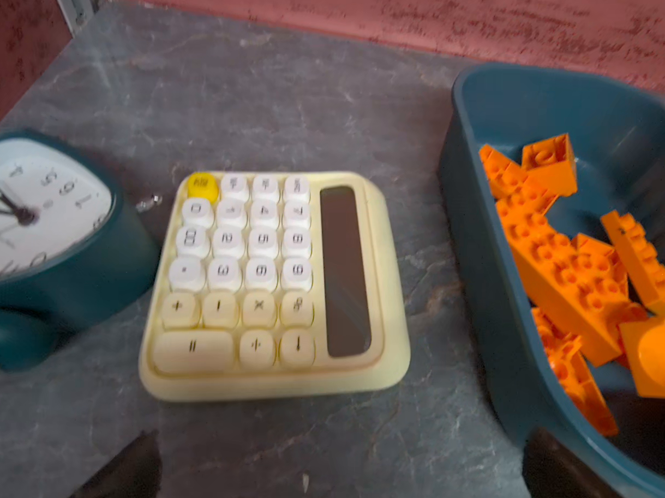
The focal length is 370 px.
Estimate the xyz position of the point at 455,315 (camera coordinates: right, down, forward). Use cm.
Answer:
(7.3, 3.7, 21.7)

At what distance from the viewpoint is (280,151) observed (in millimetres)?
275

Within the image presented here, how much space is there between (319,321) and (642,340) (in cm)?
15.1

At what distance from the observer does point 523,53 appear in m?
0.41

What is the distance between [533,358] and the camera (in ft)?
0.46

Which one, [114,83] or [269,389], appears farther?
[114,83]

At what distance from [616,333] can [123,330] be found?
24.9cm

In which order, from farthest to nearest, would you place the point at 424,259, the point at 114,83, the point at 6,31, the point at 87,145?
the point at 6,31, the point at 114,83, the point at 87,145, the point at 424,259

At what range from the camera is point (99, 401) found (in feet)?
0.57

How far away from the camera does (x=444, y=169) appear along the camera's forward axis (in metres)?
0.25

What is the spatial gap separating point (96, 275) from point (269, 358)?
8.3 centimetres

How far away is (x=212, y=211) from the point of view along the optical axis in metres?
0.21

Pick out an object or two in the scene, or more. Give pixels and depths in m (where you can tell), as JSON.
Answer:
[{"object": "teal tub", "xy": [474, 235]}, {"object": "cream calculator", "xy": [275, 284], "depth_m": 0.187}, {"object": "teal clock", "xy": [15, 235], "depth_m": 0.163}]

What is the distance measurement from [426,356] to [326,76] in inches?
9.81

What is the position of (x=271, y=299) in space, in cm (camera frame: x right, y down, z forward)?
(-3.0, 2.3, 18.3)

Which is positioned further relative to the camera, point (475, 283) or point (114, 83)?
point (114, 83)

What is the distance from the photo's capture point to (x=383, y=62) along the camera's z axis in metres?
0.36

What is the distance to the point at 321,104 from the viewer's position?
0.31 meters
